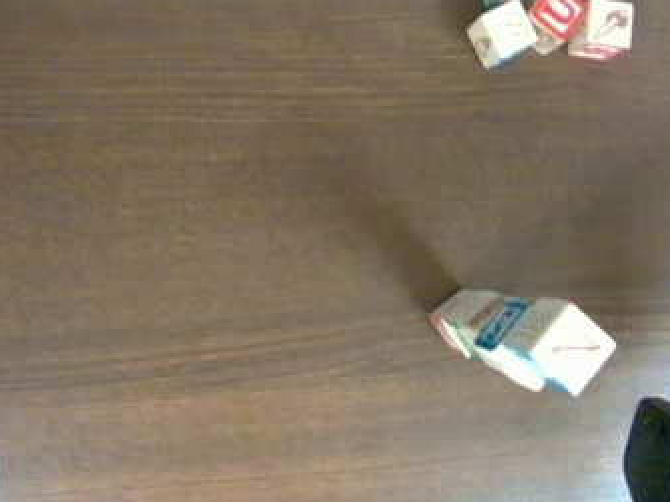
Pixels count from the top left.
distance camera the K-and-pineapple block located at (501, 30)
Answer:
16.5 inches or so.
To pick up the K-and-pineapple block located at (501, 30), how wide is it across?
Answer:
Something like 1.5 inches.
